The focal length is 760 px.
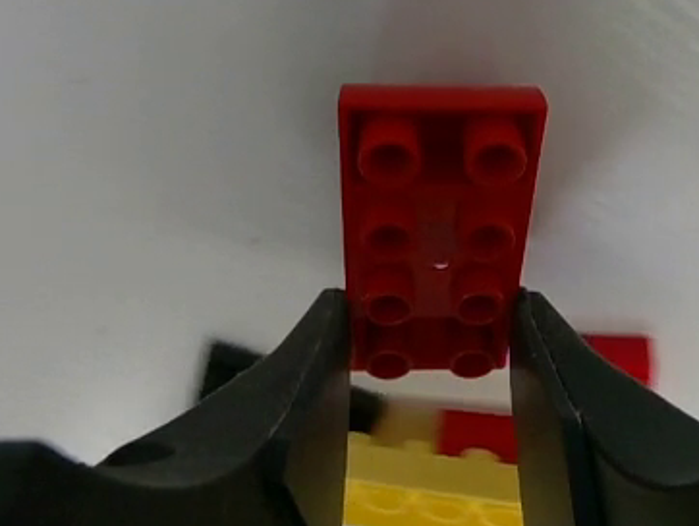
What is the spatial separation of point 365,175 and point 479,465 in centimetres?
9.6

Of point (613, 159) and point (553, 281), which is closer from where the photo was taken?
point (613, 159)

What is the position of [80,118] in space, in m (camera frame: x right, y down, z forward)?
(-0.054, -0.029, 0.160)

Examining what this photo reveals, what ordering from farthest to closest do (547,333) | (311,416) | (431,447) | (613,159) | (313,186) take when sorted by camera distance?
(431,447) → (313,186) → (613,159) → (547,333) → (311,416)

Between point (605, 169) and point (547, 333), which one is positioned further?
point (605, 169)

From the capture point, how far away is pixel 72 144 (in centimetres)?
16.5

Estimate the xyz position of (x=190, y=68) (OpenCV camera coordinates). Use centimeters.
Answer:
(-3.0, -3.7, 14.6)

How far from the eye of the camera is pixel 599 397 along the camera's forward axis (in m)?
0.090

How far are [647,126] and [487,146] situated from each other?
0.127ft

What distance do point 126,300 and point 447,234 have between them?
3.79 inches

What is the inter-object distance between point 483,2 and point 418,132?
27 mm

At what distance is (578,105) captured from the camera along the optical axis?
132 millimetres

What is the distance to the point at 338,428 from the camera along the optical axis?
123 mm

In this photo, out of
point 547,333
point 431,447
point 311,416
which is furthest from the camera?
point 431,447

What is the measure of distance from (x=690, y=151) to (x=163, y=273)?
0.394 ft

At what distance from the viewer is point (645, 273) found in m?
0.154

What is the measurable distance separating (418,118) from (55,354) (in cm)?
14.1

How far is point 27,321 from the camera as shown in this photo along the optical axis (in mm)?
209

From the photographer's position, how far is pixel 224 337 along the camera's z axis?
196 mm

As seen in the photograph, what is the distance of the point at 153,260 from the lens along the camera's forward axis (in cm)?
18.3

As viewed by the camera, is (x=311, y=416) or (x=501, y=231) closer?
(x=311, y=416)

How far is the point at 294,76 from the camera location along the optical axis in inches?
5.58

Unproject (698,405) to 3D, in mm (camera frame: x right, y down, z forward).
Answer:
(84, 34, 176)
